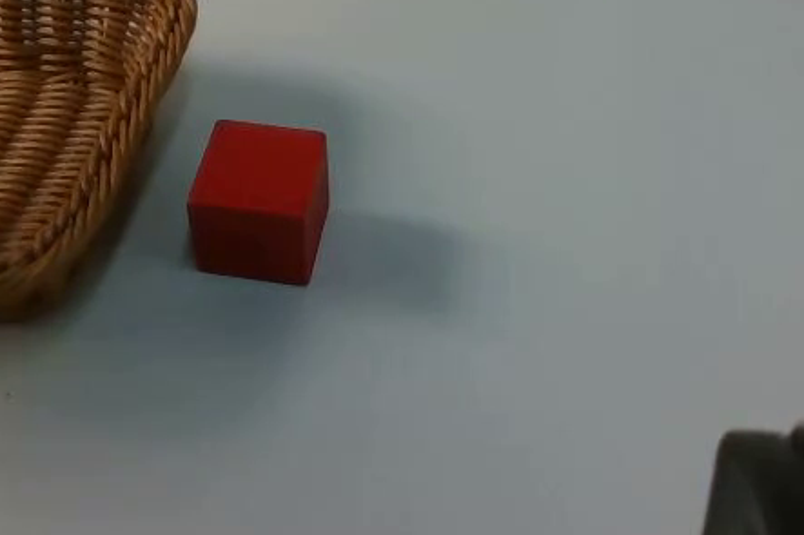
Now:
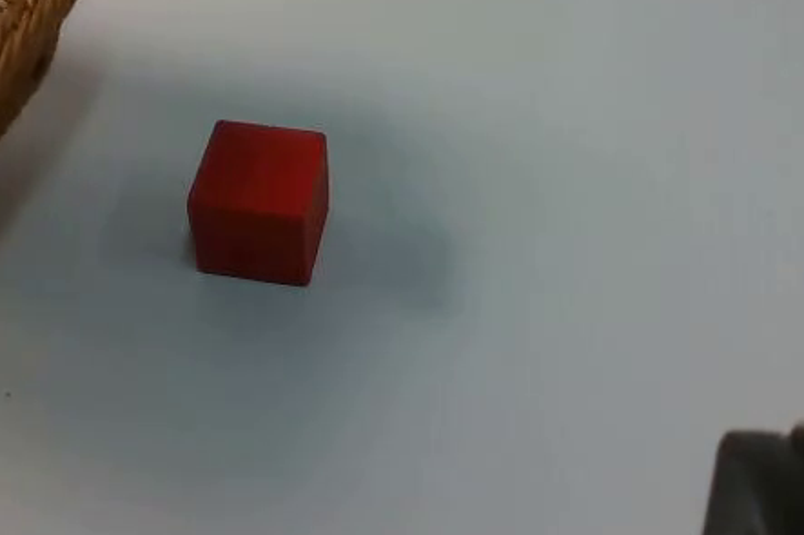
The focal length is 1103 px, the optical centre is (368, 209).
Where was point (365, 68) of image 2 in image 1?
[365, 67]
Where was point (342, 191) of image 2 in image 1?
[342, 190]
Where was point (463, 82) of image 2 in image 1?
[463, 82]
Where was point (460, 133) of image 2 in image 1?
[460, 132]
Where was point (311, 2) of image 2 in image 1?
[311, 1]
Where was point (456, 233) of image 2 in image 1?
[456, 232]
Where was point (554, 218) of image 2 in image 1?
[554, 218]
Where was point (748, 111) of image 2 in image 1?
[748, 111]
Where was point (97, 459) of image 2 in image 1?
[97, 458]
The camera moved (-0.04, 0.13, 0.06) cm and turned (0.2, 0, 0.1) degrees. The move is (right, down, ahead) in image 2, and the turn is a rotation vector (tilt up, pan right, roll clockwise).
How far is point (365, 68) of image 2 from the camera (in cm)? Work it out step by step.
Match in image 1: (365, 67)
Lens distortion: small
With the camera's turn undone = (365, 67) rotated by (-0.2, 0, -0.1) degrees = (365, 71)
Shift in y = 71 - 68 = 3 px, too small to triangulate
Depth by eye ≈ 57.7 cm
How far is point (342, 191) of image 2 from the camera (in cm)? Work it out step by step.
Match in image 1: (342, 190)
Lens distortion: small
With the camera's turn undone = (342, 190) rotated by (-0.2, 0, -0.1) degrees = (342, 194)
Shift in y = 194 - 191 = 3 px, too small to triangulate
Depth by eye ≈ 51.8 cm
